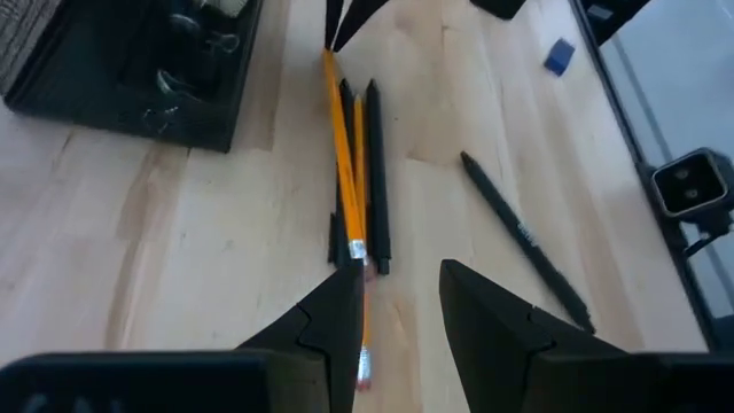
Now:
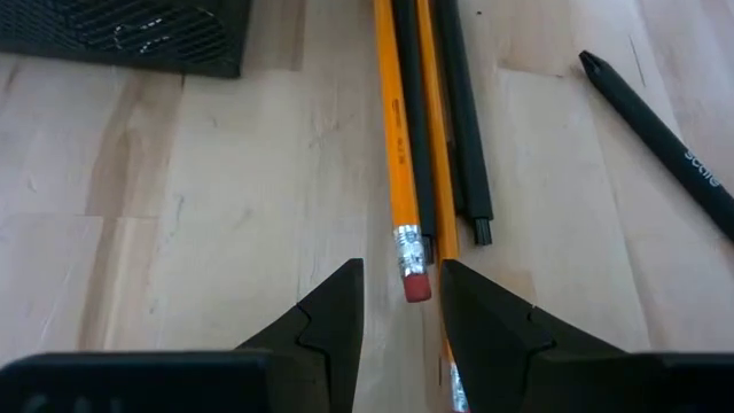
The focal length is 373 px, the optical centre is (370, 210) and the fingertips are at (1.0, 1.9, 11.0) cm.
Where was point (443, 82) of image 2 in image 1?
[367, 164]
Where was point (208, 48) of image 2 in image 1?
[209, 129]
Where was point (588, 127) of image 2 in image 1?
[462, 202]
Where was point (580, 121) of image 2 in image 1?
[457, 197]
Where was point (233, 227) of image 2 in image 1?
[219, 253]
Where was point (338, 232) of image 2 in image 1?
[290, 263]
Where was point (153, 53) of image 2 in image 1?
[169, 130]
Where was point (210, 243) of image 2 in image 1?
[202, 265]
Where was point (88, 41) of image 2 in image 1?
[126, 119]
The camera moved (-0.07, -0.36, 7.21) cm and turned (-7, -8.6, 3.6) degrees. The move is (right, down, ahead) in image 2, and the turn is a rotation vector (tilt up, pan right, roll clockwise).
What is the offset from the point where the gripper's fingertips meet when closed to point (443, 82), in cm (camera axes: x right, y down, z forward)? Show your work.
In image 1: (367, 164)
Lens distortion: small
With the camera's turn undone = (367, 164) rotated by (7, 8.6, -3.6) degrees = (419, 115)
Parallax in y = 115 - 82 = 33 px
Pixels from centre = 115 - 210 = -95 px
Depth = (focal length × move down - pixels from centre × move ahead) / parallax = (373 × (-0.36) - (-95) × 7.21) / 33 = (-134.28 - (-684.95)) / 33 = 550.67 / 33 = 16.7 cm
Right of the camera = (x - centre x) × depth / focal length = (443 - 370) × 16.7 / 373 = 3.3 cm
Down from the camera = (y - centre y) × depth / focal length = (82 - 210) × 16.7 / 373 = -5.7 cm
From the fingertips = (right, down, depth) - fingertips = (3.3, -5.7, 16.7) - (1.0, 1.9, 11.0) = (2.3, -7.6, 5.7) cm
Would closing now pinch that exact spot? no
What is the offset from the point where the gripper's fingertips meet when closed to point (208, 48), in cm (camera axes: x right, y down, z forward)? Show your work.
In image 1: (209, 129)
Lens distortion: small
With the camera's turn undone = (209, 129) rotated by (7, 8.6, -3.6) degrees = (262, 94)
Parallax in x = 262 - 208 = 54 px
Pixels from centre = 262 - 370 = -108 px
Depth = (focal length × move right - pixels from centre × move ahead) / parallax = (373 × (-0.07) - (-108) × 7.21) / 54 = (-26.11 - (-778.68)) / 54 = 752.57 / 54 = 13.9 cm
Right of the camera = (x - centre x) × depth / focal length = (208 - 370) × 13.9 / 373 = -6.0 cm
Down from the camera = (y - centre y) × depth / focal length = (48 - 210) × 13.9 / 373 = -6.0 cm
From the fingertips = (right, down, depth) - fingertips = (-6.0, -6.0, 13.9) - (1.0, 1.9, 11.0) = (-7.0, -7.9, 2.9) cm
Would closing now pinch that exact spot? no
